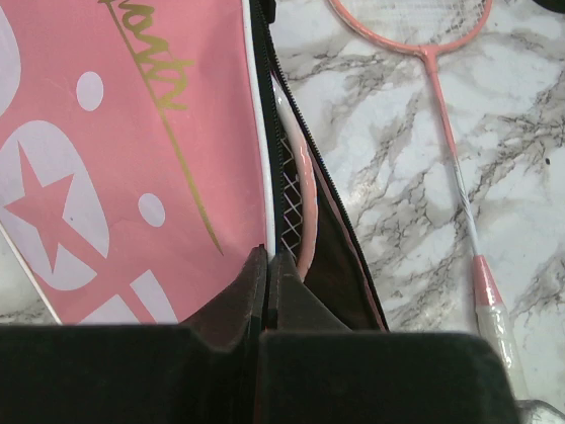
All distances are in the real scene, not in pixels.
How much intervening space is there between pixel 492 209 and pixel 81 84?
35.9 cm

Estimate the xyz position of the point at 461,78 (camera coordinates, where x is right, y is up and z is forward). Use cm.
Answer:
(18.5, 13.9, 40.4)

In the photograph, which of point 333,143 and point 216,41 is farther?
point 333,143

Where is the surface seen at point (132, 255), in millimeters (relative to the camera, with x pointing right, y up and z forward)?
(-84, -24, 223)

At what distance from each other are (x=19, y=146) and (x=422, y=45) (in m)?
0.372

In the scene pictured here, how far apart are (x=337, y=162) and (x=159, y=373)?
1.127ft

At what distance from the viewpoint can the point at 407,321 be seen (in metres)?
0.344

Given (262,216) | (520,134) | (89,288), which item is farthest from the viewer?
(520,134)

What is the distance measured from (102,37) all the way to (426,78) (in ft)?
1.018

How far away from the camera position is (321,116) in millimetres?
374

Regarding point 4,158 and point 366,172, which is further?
point 366,172

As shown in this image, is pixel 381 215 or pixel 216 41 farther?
pixel 381 215

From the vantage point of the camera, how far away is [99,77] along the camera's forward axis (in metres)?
0.216

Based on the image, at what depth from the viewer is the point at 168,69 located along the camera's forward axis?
0.191 metres

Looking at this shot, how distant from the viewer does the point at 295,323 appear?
8.1 centimetres

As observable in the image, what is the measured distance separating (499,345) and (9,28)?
42.0 cm

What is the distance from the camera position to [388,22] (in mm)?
407

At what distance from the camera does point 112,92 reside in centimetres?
21.3

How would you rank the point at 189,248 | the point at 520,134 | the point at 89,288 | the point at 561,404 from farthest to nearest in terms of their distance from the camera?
the point at 520,134 → the point at 561,404 → the point at 89,288 → the point at 189,248

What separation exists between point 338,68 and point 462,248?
0.209 metres

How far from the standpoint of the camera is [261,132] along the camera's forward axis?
156 millimetres

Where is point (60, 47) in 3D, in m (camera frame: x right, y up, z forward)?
(-0.126, 0.094, 0.225)

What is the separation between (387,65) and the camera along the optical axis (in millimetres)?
396
